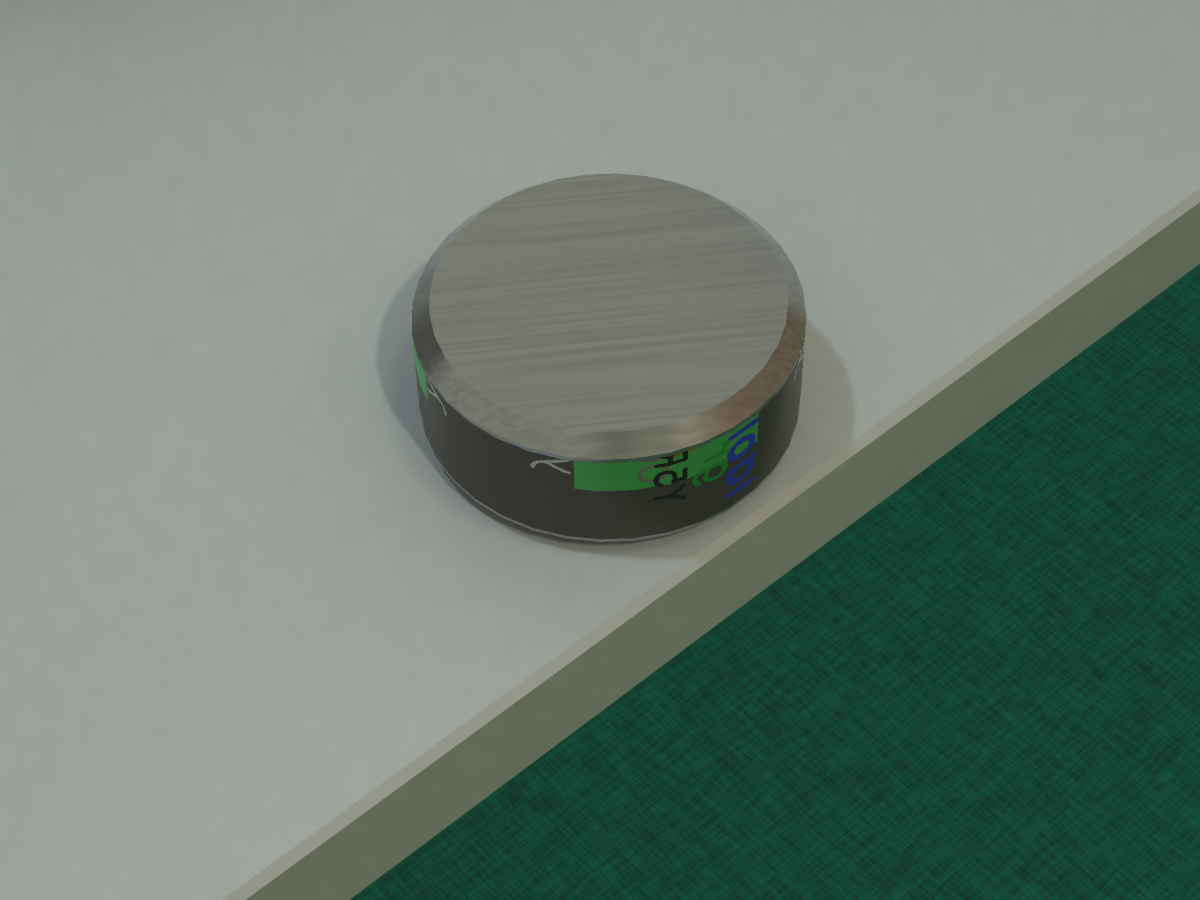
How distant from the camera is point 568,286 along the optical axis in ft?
1.696

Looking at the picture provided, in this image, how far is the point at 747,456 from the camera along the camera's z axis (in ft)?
1.665

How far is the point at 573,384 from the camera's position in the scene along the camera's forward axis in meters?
0.499

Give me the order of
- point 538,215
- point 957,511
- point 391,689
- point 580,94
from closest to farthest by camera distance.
point 391,689
point 538,215
point 580,94
point 957,511

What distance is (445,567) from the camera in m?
0.512

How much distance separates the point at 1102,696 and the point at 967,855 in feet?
0.437

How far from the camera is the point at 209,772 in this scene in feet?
1.572

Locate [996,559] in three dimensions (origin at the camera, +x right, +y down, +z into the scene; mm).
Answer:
(233, 64, 1412)

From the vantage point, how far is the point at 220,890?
1.515ft

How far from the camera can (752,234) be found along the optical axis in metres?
0.527

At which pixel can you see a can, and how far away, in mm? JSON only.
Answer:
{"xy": [609, 356], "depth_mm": 504}

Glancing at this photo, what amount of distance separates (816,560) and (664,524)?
0.913 m

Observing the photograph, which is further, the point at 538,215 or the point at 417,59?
the point at 417,59

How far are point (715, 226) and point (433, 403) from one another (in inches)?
2.93

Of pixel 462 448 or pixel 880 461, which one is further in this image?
pixel 880 461

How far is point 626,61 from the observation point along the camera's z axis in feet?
2.029

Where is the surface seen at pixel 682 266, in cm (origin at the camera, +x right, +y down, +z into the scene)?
(1.8, -4.0, 52.1)

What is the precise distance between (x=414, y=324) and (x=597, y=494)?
0.056 metres
